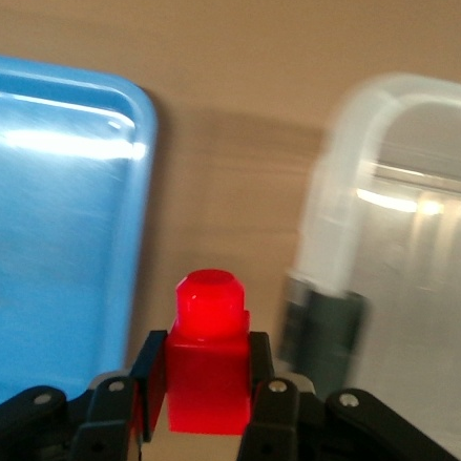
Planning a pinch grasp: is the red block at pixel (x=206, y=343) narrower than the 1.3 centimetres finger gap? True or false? false
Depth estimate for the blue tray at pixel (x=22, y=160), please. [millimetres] 344 millimetres
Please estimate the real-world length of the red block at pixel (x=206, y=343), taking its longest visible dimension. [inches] 2.4 inches
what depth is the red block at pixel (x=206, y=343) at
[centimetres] 14.6 centimetres
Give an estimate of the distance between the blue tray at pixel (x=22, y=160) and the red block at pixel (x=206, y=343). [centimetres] 27.7 centimetres
